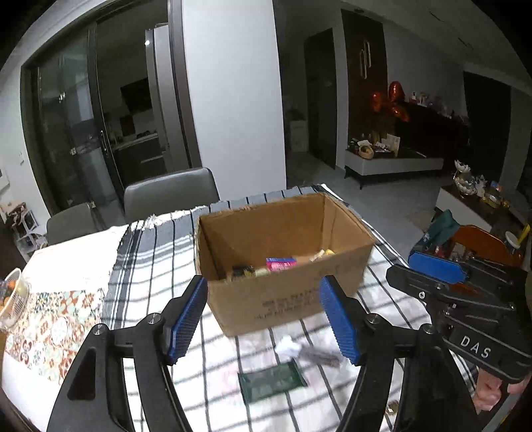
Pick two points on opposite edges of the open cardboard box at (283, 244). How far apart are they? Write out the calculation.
Physical span ≈ 20.0 cm
Edges: (273, 201), (302, 318)
Apparent span = sqrt((302 - 273)^2 + (318 - 201)^2) = 121 px
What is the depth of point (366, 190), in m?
2.170
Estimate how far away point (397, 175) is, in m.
2.416
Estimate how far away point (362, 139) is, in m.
2.194
